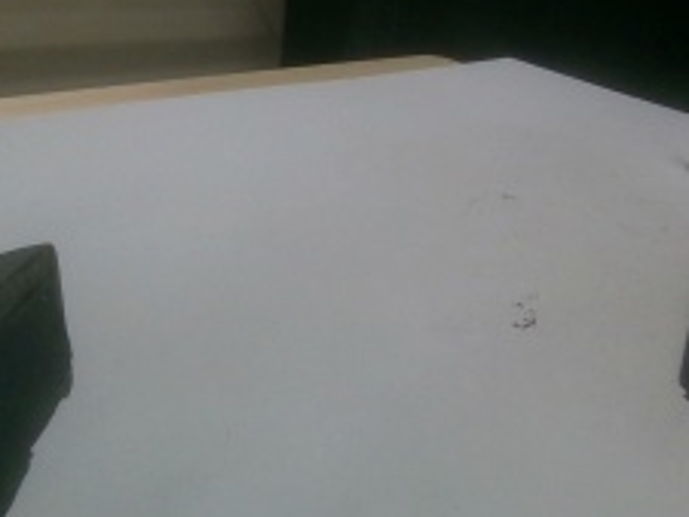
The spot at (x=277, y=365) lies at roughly 0.234 m from the camera.
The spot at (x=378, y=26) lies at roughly 1.203 m from the camera.
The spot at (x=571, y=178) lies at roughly 0.431 m from the camera.
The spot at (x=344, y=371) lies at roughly 0.236 m from the camera.
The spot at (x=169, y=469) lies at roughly 0.188 m from the camera.
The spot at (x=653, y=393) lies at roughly 0.253 m from the camera.
